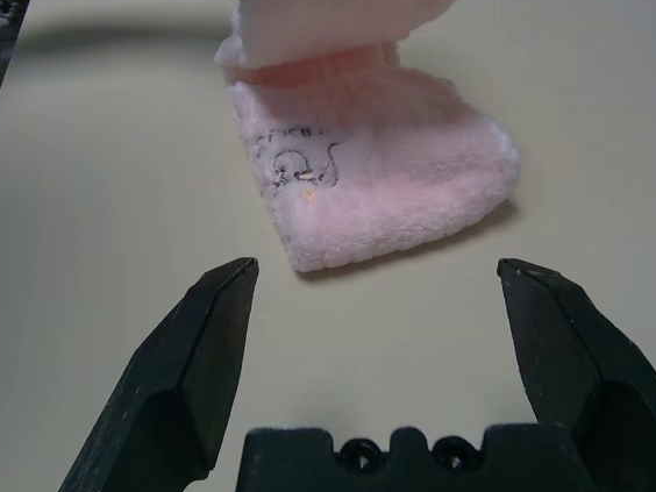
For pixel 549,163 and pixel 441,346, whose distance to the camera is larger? pixel 549,163
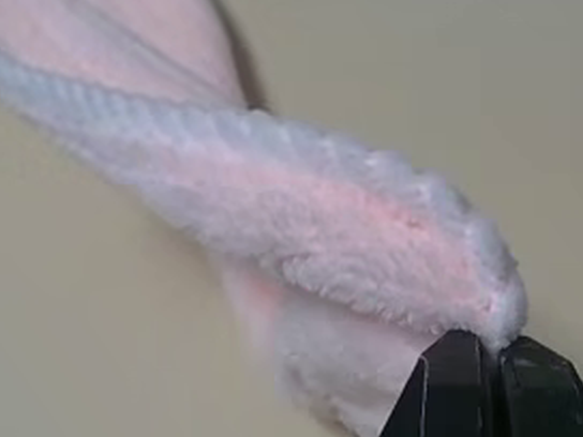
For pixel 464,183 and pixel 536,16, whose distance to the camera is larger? pixel 536,16
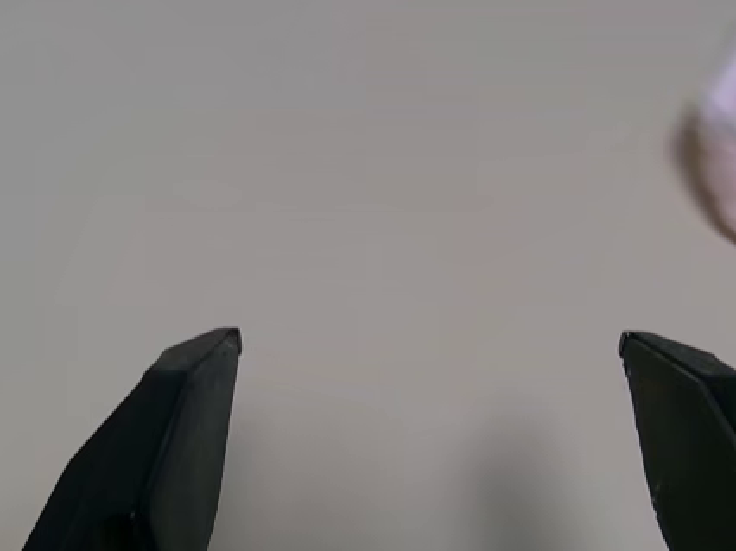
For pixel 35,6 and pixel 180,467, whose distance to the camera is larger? pixel 35,6
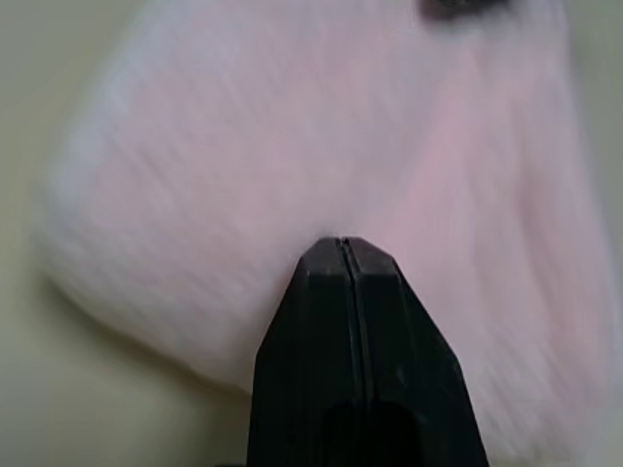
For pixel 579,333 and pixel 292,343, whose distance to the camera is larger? pixel 579,333
